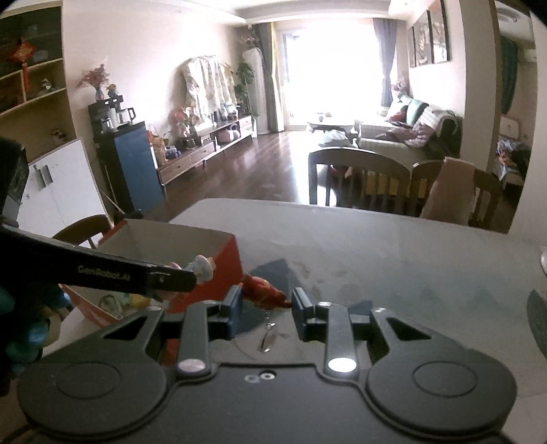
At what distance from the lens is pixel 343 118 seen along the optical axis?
11.038 ft

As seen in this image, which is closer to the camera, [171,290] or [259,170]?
[171,290]

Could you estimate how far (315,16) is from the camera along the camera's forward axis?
125.06 inches

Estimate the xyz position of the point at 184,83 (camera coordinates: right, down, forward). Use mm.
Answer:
(-1153, -2056, 2910)

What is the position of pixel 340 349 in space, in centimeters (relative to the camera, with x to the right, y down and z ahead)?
(2.1, 3.3, 6.5)

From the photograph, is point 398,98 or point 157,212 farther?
point 398,98

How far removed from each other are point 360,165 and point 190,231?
81.2cm

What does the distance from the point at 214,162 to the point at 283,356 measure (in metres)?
3.557

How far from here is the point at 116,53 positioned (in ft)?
5.924

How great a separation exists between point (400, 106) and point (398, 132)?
1.600 metres

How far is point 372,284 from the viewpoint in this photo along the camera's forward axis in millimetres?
425

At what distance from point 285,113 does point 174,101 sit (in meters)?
2.517

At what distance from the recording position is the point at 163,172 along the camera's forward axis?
253.6 cm

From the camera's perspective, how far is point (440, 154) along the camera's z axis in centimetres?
148.1

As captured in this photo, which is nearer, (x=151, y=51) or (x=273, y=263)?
(x=273, y=263)

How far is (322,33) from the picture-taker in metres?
3.541

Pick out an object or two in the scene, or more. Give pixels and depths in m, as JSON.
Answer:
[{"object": "red box", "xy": [226, 270], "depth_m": 0.391}, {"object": "small red keychain charm", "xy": [262, 290], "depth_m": 0.130}]

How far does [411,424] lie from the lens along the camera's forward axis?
0.112ft
